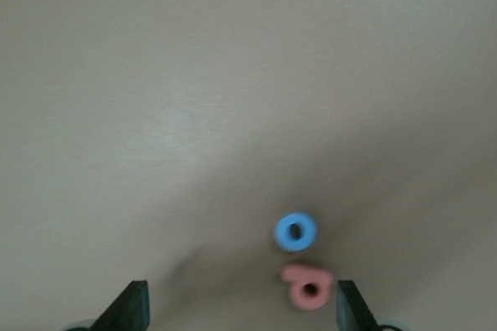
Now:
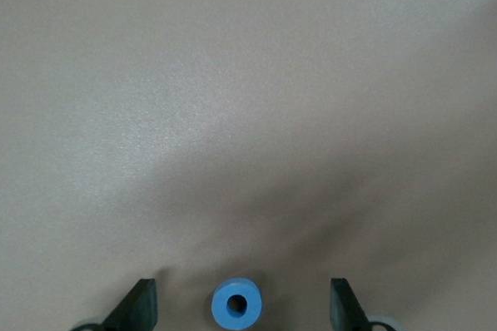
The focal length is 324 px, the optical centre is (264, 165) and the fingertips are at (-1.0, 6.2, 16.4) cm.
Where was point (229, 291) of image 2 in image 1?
[286, 222]
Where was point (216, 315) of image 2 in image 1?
[280, 241]
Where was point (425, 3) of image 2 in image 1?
out of view
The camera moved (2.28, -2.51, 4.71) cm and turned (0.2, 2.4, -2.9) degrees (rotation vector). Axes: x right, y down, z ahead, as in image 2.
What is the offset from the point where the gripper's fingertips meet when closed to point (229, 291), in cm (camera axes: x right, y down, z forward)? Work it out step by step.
Match in image 1: (286, 222)
Lens distortion: small
With the camera's turn undone = (286, 222) rotated by (-0.2, -2.4, 2.9) degrees = (269, 224)
Disparity in y = 224 − 291 = -67 px
Pixels from centre = 224 − 165 = 59 px
Depth = (focal length × move down − pixels from centre × move ahead) / disparity = (324 × (-2.51) − 59 × 4.71) / (-67) = (-813.24 − 277.89) / (-67) = -1091.13 / (-67) = 16.3 cm
Right of the camera = (x − centre x) × depth / focal length = (229 − 264) × 16.3 / 324 = -1.8 cm
Down from the camera = (y − centre y) × depth / focal length = (291 − 165) × 16.3 / 324 = 6.3 cm
Offset = (right, down, depth) − fingertips = (-1.8, 6.3, 16.3) − (-1.0, 6.2, 16.4) = (-0.8, 0.1, -0.1) cm
Is that point where the fingertips would close? yes
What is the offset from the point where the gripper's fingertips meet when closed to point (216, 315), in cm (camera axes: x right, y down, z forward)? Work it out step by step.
Match in image 1: (280, 241)
Lens distortion: small
With the camera's turn undone = (280, 241) rotated by (-0.2, -2.4, 2.9) degrees = (263, 242)
Disparity in y = 242 − 315 = -73 px
Pixels from centre = 242 − 165 = 77 px
Depth = (focal length × move down − pixels from centre × move ahead) / disparity = (324 × (-2.51) − 77 × 4.71) / (-73) = (-813.24 − 362.67) / (-73) = -1175.91 / (-73) = 16.1 cm
Right of the camera = (x − centre x) × depth / focal length = (216 − 264) × 16.1 / 324 = -2.4 cm
Down from the camera = (y − centre y) × depth / focal length = (315 − 165) × 16.1 / 324 = 7.5 cm
Offset = (right, down, depth) − fingertips = (-2.4, 7.5, 16.1) − (-1.0, 6.2, 16.4) = (-1.4, 1.3, -0.3) cm
Is that point where the fingertips would close? maybe
